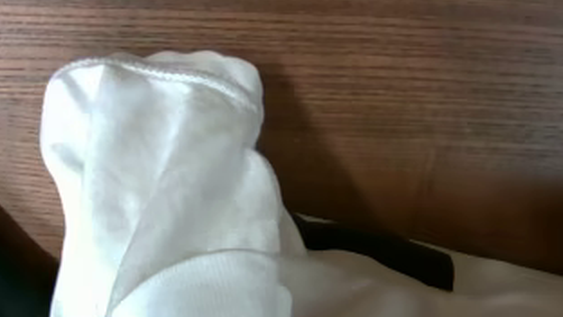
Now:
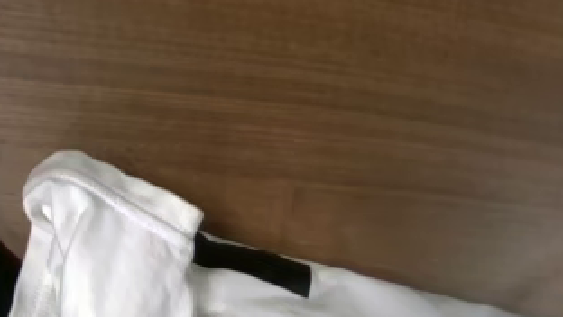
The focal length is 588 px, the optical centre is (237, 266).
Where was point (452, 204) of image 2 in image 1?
out of view
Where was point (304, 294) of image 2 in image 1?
[439, 298]
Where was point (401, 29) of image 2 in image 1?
out of view
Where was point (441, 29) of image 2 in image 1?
out of view
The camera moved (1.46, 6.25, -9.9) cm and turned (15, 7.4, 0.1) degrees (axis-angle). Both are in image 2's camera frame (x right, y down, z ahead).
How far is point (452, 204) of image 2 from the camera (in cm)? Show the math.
Match in image 1: out of view, so can't triangulate
Depth by eye ≈ 36.5 cm
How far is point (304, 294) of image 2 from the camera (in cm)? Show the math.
Match in image 1: (439, 298)
Lens distortion: small
With the camera's turn undone = (439, 298) rotated by (-15, -7.4, -0.1) degrees = (365, 454)
Parallax in y = 454 − 294 = 160 px
Pixels from centre = 454 − 266 = 188 px
Depth = (focal length × move down − pixels from centre × move ahead) ÷ parallax = (588 × 6.25 − 188 × (-9.9)) ÷ 160 = (3675 − (-1861.2)) ÷ 160 = 5536.2 ÷ 160 = 34.6 cm
